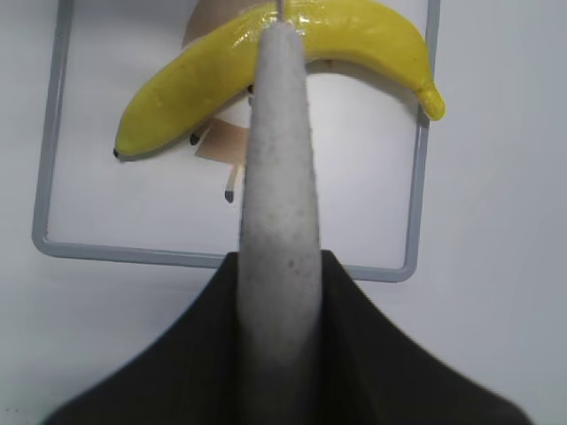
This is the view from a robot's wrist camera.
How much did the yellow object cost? The photo can't tell its price.
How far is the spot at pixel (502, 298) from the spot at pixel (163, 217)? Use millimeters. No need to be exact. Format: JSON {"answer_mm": 223}
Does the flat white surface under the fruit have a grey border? Yes, it has a grey border.
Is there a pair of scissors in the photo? No, there are no scissors in view.
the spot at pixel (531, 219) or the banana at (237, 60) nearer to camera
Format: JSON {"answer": "banana at (237, 60)"}
